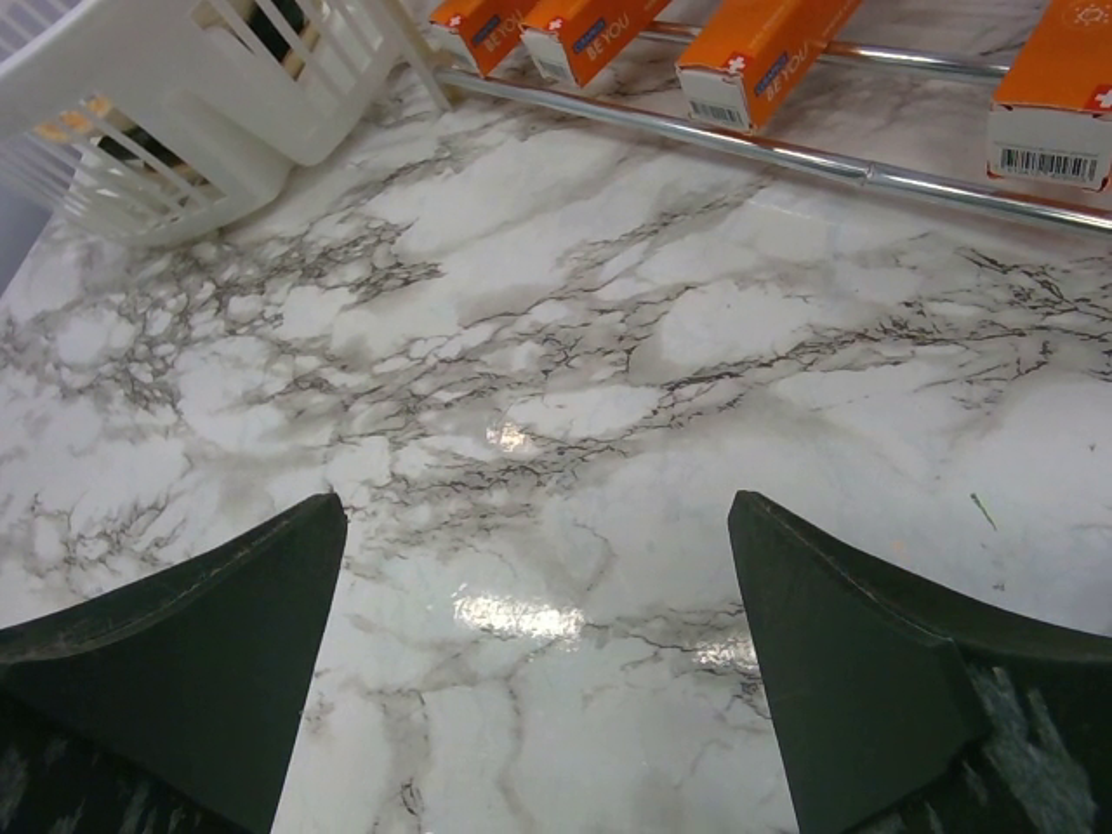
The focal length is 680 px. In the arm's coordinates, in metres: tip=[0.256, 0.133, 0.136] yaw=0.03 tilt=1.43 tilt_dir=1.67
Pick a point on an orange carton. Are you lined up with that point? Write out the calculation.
Orange carton: at (754, 51)
Spot straight below the gripper: (688, 634)
Offset right in the picture ~ 0.070 m
Offset up in the picture ~ 0.207 m
Picture right, in the arm's axes = (cos(yaw), sin(yaw)) = (cos(0.03), sin(0.03)) = (1.000, 0.030)
Picture up, in the arm's axes = (-sin(yaw), cos(yaw)) = (-0.030, 1.000)
Move = offset right * picture right + offset up * picture up = 0.070 * (1.000, 0.030) + 0.207 * (-0.030, 1.000) = (0.064, 0.209) m
Target = tip + move = (0.256, 0.133) + (0.064, 0.209) = (0.320, 0.342) m
Length of the move = sqrt(0.064**2 + 0.209**2) = 0.219 m
Lined up (within 0.02 m)? 0.219 >= 0.02, so no
